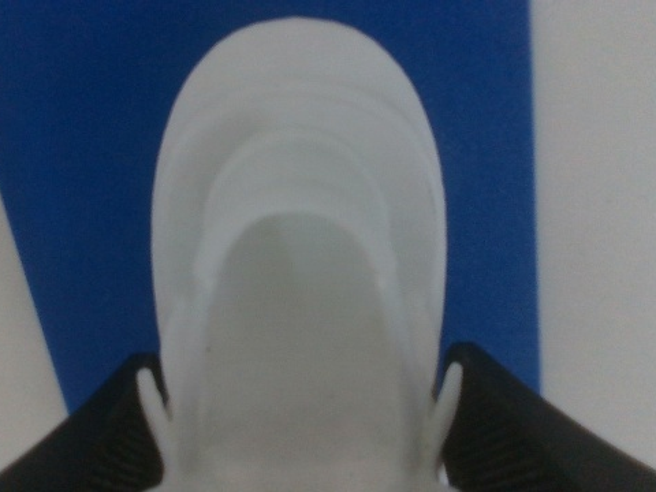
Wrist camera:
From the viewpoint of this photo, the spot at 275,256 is 0.135 metres away.
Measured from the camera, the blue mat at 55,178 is 0.141 metres away.
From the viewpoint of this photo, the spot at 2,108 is 0.136 metres away.
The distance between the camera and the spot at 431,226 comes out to 0.144 metres.
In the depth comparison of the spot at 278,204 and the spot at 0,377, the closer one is the spot at 278,204.
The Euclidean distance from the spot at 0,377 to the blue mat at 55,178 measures 0.056 metres.
